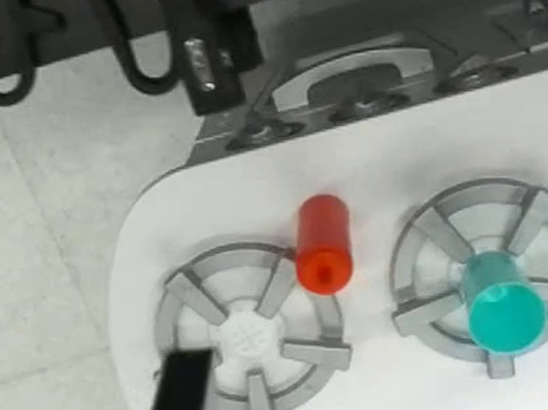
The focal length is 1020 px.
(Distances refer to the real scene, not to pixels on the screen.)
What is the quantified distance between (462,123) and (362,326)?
0.161 metres

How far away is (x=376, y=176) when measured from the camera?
0.701 m

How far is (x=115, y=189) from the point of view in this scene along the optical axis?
1.220 meters

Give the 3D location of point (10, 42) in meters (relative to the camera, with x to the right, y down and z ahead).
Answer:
(-0.106, -0.065, 0.422)

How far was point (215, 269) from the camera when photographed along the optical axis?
28.25 inches

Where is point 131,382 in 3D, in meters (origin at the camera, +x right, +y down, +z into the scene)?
(-0.105, 0.132, 0.751)

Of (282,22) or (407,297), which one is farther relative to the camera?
(282,22)

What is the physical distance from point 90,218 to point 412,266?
0.621m

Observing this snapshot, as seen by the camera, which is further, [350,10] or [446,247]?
[350,10]

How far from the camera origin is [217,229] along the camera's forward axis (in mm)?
719

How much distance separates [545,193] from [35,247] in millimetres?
747

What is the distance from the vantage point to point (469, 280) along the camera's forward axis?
663 millimetres

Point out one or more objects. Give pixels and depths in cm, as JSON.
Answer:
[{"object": "red bottle", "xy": [323, 237], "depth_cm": 64.6}, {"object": "teal cup", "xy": [507, 313], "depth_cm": 63.7}]

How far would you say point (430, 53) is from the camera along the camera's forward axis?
79.2cm

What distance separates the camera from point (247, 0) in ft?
1.332

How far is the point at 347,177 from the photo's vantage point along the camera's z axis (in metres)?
0.702

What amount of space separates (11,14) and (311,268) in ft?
0.884
